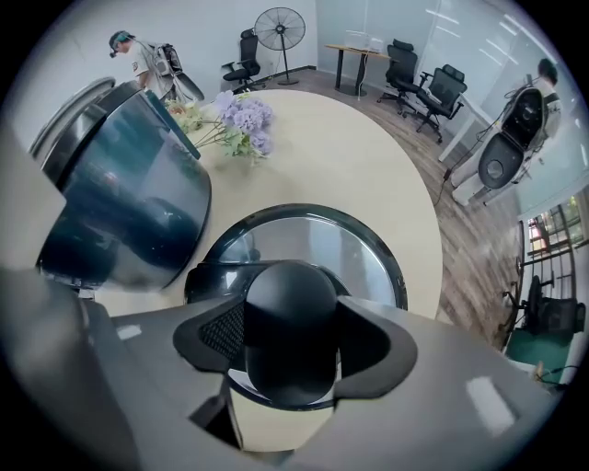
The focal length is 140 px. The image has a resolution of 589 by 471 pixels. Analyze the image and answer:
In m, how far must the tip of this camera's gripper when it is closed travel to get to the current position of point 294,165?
0.21

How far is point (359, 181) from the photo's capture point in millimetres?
211

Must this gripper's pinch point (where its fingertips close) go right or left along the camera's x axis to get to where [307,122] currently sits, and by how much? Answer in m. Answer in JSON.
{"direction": "right", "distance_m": 0.040}

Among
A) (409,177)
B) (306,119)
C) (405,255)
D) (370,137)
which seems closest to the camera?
(405,255)

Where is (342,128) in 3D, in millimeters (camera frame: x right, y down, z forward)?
(109, -227, 256)

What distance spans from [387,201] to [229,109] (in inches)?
12.08

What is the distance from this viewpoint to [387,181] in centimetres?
20.8

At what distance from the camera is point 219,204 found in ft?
0.72

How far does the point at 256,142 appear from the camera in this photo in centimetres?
20.6

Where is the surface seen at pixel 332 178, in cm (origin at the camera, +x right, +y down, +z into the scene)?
(6.5, -8.8, 21.7)

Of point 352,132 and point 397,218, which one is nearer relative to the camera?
point 397,218

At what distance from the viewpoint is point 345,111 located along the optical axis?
27.8cm

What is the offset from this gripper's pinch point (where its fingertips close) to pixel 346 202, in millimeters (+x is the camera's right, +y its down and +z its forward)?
(88, -96, 95)

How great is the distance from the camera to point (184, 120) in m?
0.28

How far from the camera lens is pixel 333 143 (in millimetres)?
243

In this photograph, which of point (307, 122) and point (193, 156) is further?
point (307, 122)

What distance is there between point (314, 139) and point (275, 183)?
13.1cm

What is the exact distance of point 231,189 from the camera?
0.23 metres

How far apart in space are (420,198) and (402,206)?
1.96 inches

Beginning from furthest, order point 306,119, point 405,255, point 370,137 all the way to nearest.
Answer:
1. point 306,119
2. point 370,137
3. point 405,255

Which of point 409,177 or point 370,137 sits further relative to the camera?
point 370,137

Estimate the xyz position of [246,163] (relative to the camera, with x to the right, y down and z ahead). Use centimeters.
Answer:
(-9.0, -13.0, 24.3)

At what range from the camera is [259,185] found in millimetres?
223

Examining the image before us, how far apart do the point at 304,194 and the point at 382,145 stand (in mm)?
209

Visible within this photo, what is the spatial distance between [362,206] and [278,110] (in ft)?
1.08

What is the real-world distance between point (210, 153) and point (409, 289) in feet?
1.49
